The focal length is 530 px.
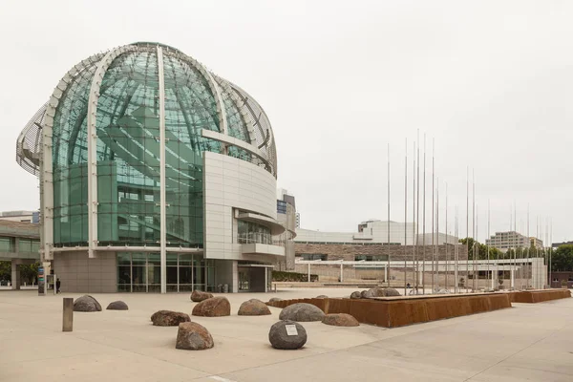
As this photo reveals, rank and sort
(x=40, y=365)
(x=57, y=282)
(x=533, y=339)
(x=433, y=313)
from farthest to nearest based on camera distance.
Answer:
(x=57, y=282)
(x=433, y=313)
(x=533, y=339)
(x=40, y=365)

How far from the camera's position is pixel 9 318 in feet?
63.8

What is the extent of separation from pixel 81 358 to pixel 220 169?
3713cm

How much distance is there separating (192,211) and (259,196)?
7.39 m

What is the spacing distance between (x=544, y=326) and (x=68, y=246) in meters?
38.9

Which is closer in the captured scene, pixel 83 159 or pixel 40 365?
pixel 40 365

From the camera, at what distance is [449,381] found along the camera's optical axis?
9273 mm

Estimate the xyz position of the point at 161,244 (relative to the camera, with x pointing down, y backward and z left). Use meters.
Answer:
(4.61, -45.06, 10.65)

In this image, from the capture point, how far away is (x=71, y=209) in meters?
46.4

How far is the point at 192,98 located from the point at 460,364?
42109 mm

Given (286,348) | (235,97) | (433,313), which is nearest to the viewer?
(286,348)

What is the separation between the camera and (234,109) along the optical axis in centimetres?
5284

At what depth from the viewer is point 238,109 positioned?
5325 centimetres

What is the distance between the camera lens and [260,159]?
53969 millimetres

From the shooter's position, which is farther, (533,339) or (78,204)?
(78,204)

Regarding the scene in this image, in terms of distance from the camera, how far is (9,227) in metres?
56.1

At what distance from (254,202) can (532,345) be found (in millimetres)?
37866

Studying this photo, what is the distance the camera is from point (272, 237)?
64750mm

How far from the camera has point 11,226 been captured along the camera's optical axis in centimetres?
5672

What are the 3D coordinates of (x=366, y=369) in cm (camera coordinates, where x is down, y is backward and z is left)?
(349, -1032, -156)

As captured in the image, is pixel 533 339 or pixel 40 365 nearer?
pixel 40 365

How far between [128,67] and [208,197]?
14721mm

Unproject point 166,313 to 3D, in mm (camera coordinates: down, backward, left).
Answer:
(3988, -17141, 3895)
